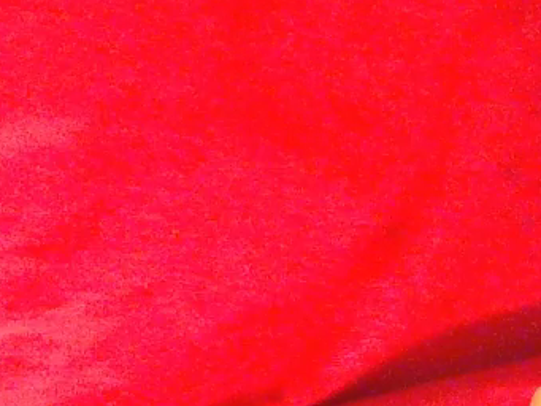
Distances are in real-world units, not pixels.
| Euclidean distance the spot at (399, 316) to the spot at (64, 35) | 91 millimeters |
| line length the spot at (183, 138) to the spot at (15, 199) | 46 millimeters |
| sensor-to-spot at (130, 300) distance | 149 millimeters |
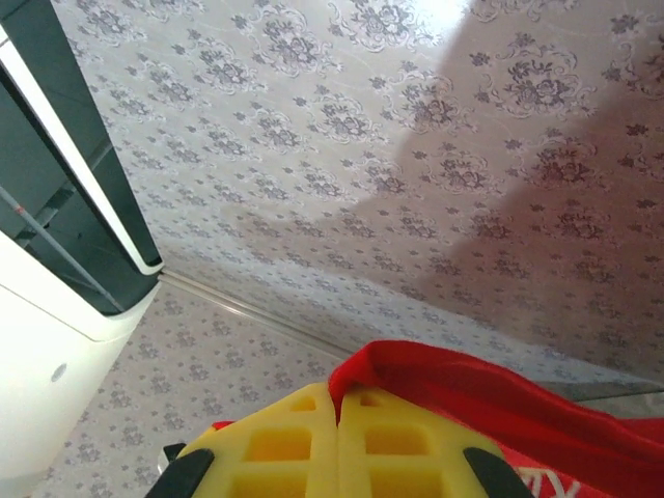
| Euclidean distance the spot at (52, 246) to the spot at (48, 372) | 843 millimeters |
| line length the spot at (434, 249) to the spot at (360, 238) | 104 millimeters |
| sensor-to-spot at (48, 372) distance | 2657 millimeters |
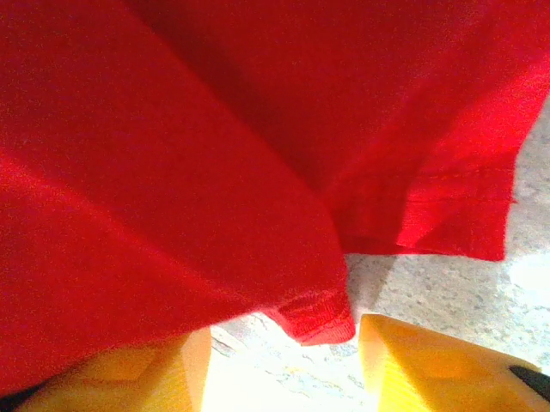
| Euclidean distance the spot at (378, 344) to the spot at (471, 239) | 34 millimeters |
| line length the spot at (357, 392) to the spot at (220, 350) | 55 millimeters |
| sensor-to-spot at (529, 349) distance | 89 millimeters |
